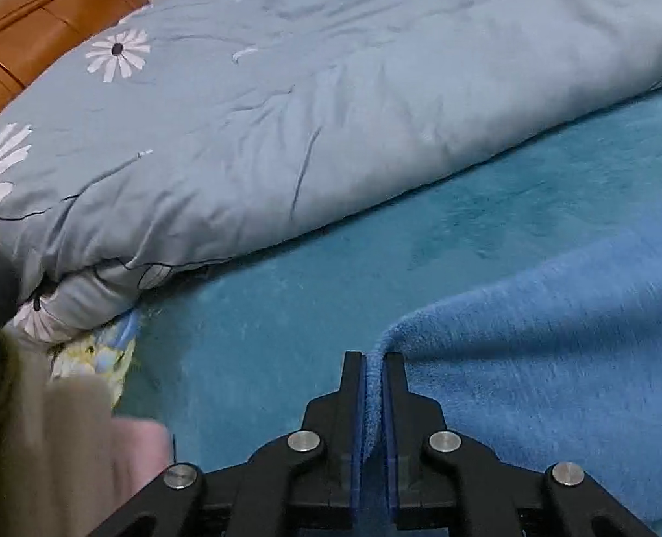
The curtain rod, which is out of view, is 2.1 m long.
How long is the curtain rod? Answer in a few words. 2.1 m
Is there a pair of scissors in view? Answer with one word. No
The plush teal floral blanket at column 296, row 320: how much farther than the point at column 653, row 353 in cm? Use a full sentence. Along the optical axis, the plush teal floral blanket at column 296, row 320 is offset behind the point at column 653, row 353 by 14.9 cm.
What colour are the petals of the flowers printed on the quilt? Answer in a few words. White
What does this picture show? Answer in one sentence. A black gripper pinches a piece of blue fabric above a plush teal surface, with a pale grey-blue quilt with white flowers lying behind it.
